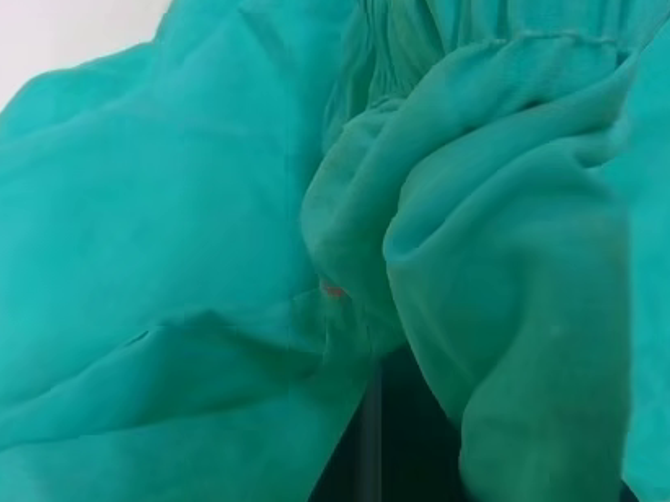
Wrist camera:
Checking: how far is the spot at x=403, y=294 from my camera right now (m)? The spot at x=403, y=294 sits about 0.066 m away.
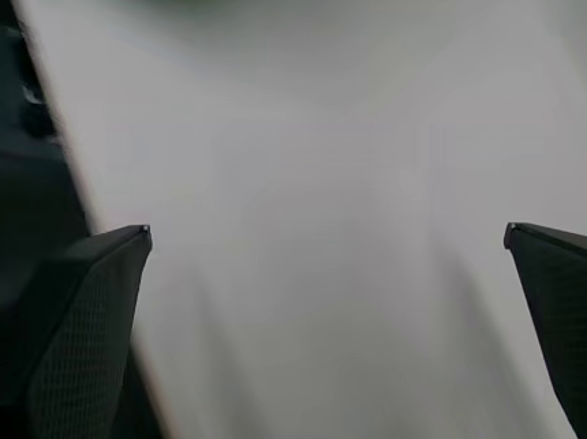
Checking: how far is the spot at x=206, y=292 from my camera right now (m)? The spot at x=206, y=292 sits about 0.156 m away.
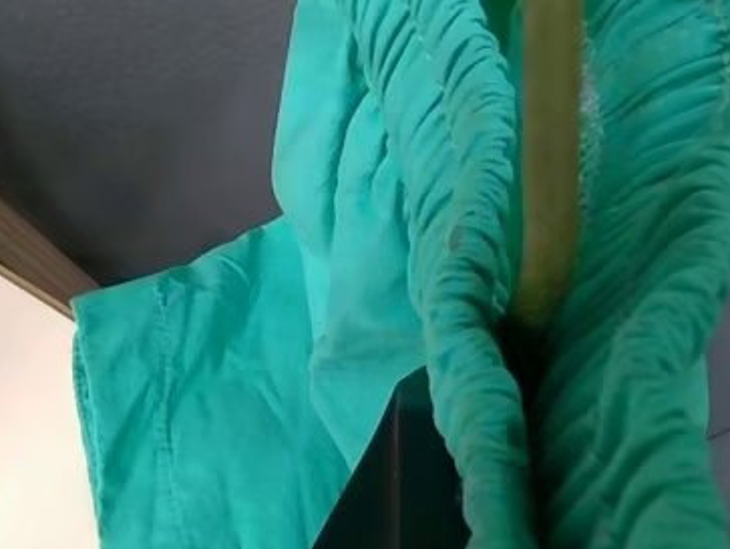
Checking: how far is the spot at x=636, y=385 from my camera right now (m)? The spot at x=636, y=385 sits about 0.060 m away.
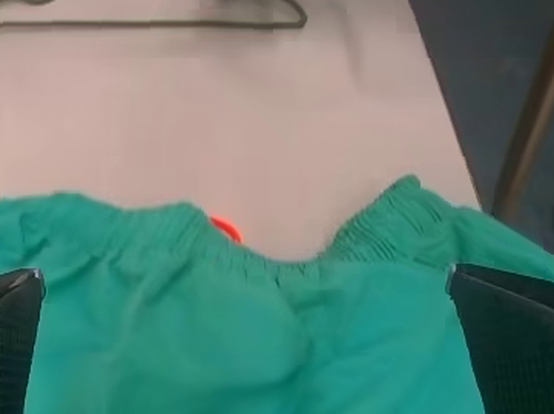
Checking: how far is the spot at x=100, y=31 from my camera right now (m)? The spot at x=100, y=31 sits about 0.449 m away.
